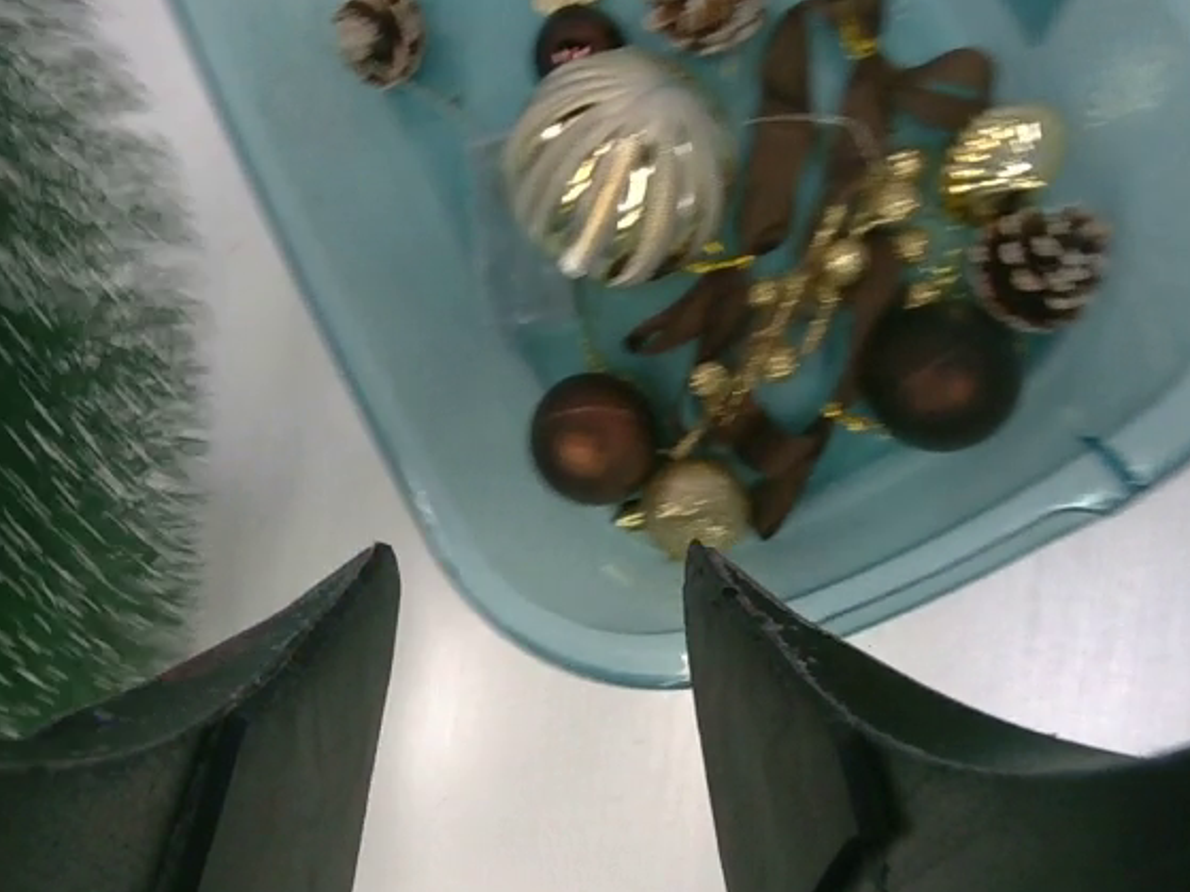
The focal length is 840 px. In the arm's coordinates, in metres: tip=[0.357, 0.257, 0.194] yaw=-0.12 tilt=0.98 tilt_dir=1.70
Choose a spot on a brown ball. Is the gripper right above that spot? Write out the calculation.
Brown ball: pixel (592, 433)
Spot straight below the gripper: (711, 533)
Offset right in the image ≈ -0.033 m
Offset up in the image ≈ 0.035 m
Image right, in the arm's axes = (cos(yaw), sin(yaw)) = (cos(-0.12), sin(-0.12)) = (0.993, -0.120)
Image up, in the arm's axes = (-sin(yaw), cos(yaw)) = (0.120, 0.993)
Move = offset right × image right + offset up × image up = -0.033 × (0.993, -0.120) + 0.035 × (0.120, 0.993) = (-0.029, 0.039) m
Target = tip + move = (0.357, 0.257) + (-0.029, 0.039) = (0.328, 0.296) m
Length of the move = √((-0.029)² + 0.039²) = 0.049 m
Lined up (within 0.02 m)? 0.049 ≥ 0.02, so no
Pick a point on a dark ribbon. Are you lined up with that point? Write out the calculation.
Dark ribbon: pixel (941, 92)
Spot straight below the gripper: (711, 533)
Offset right in the image ≈ 0.081 m
Offset up in the image ≈ 0.147 m
Image right, in the arm's axes = (cos(yaw), sin(yaw)) = (cos(-0.12), sin(-0.12)) = (0.993, -0.120)
Image up, in the arm's axes = (-sin(yaw), cos(yaw)) = (0.120, 0.993)
Move = offset right × image right + offset up × image up = 0.081 × (0.993, -0.120) + 0.147 × (0.120, 0.993) = (0.098, 0.136) m
Target = tip + move = (0.357, 0.257) + (0.098, 0.136) = (0.455, 0.393) m
Length of the move = √(0.098² + 0.136²) = 0.168 m
Lined up (within 0.02 m)? 0.168 ≥ 0.02, so no
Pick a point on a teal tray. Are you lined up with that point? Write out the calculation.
Teal tray: pixel (1112, 28)
Spot straight below the gripper: (711, 533)
Offset right in the image ≈ 0.120 m
Offset up in the image ≈ 0.139 m
Image right, in the arm's axes = (cos(yaw), sin(yaw)) = (cos(-0.12), sin(-0.12)) = (0.993, -0.120)
Image up, in the arm's axes = (-sin(yaw), cos(yaw)) = (0.120, 0.993)
Move = offset right × image right + offset up × image up = 0.120 × (0.993, -0.120) + 0.139 × (0.120, 0.993) = (0.136, 0.124) m
Target = tip + move = (0.357, 0.257) + (0.136, 0.124) = (0.493, 0.381) m
Length of the move = √(0.136² + 0.124²) = 0.184 m
Lined up (within 0.02 m)? 0.184 ≥ 0.02, so no
